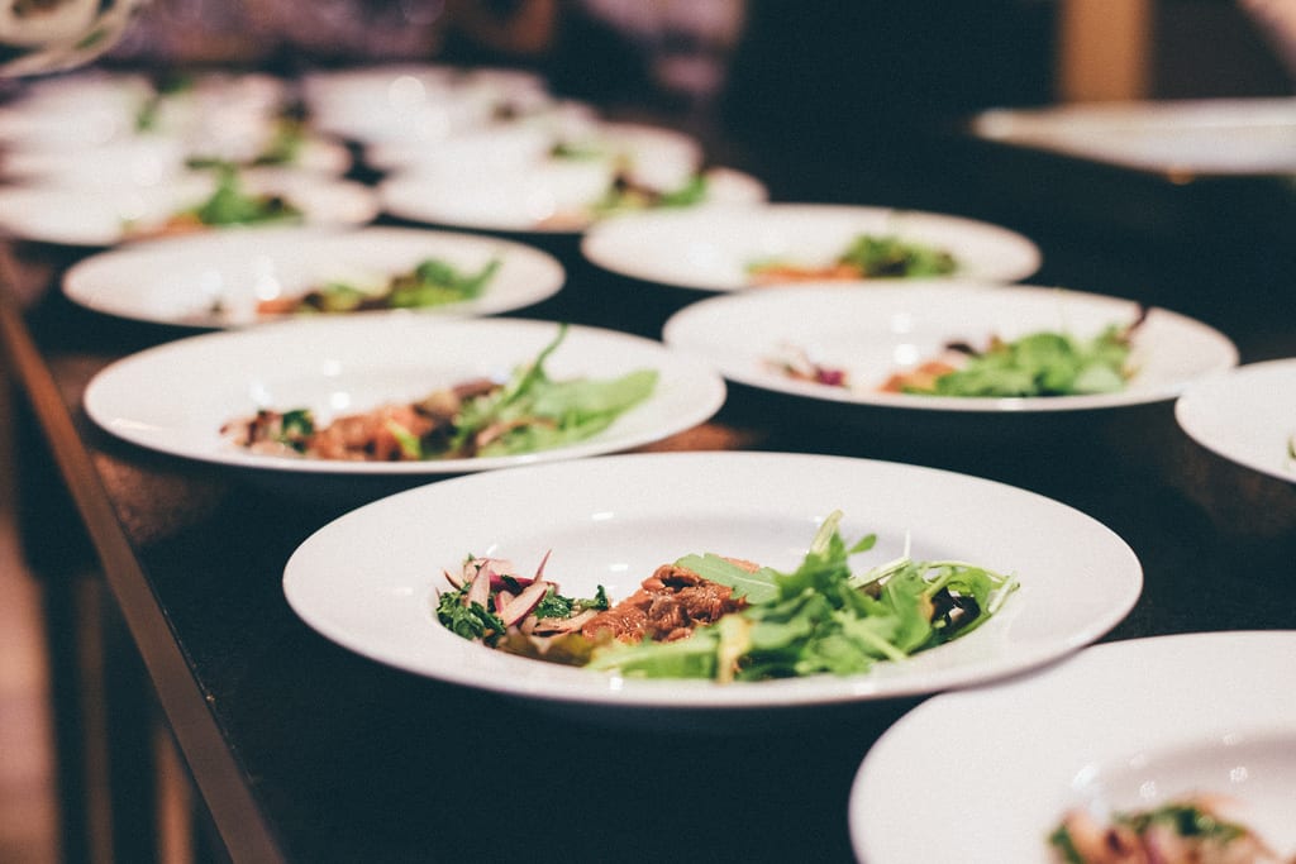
The distance between the lens and the fresh herb garnish at (1040, 367) is 87.7 cm.
At full length, the fresh herb garnish at (1040, 367) measures close to 10.0 cm.
The longest visible dimension of the food garnish at (733, 611) is 17.8 cm.
A ruler laid along the white plate at (718, 518) would read about 29.7 cm.
